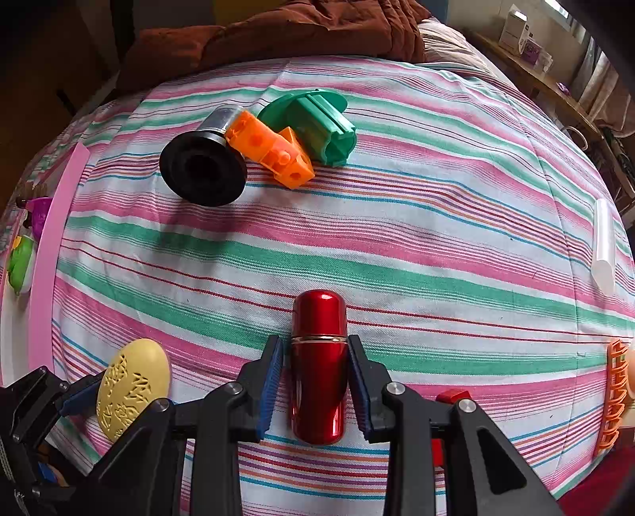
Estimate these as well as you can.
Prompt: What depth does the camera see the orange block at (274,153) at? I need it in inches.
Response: 4.7

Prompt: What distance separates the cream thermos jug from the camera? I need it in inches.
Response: not in this picture

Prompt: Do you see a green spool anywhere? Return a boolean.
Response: true

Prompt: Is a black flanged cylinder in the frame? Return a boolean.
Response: true

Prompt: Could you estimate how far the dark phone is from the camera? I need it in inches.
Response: can't see any dark phone

